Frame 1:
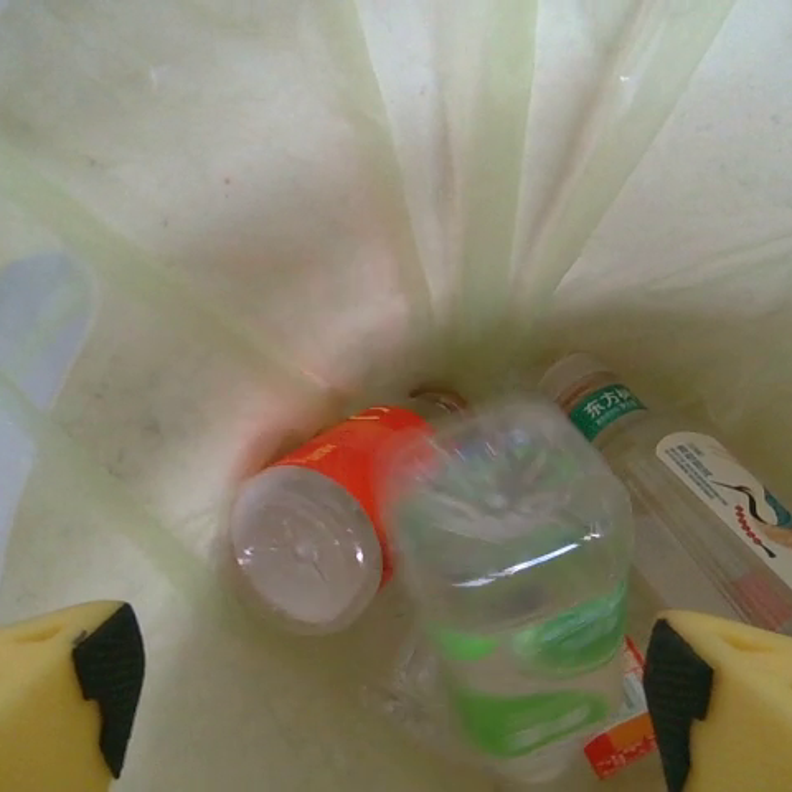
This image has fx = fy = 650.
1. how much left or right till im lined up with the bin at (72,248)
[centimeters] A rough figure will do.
left by 7
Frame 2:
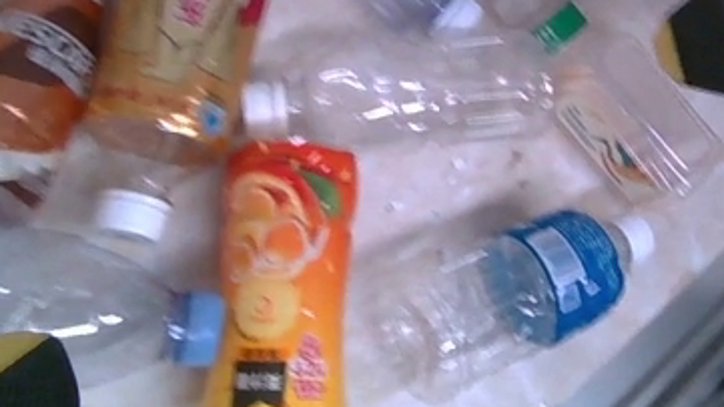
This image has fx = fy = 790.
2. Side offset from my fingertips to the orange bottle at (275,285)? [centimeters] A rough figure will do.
left by 8
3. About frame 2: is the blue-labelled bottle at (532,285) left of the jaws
No.
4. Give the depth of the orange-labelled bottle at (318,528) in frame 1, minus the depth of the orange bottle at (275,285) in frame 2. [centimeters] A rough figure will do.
-11
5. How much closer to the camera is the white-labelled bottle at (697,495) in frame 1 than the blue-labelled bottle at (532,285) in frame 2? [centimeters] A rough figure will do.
14
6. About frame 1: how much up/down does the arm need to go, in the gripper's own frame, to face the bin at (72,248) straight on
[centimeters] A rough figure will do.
up by 4
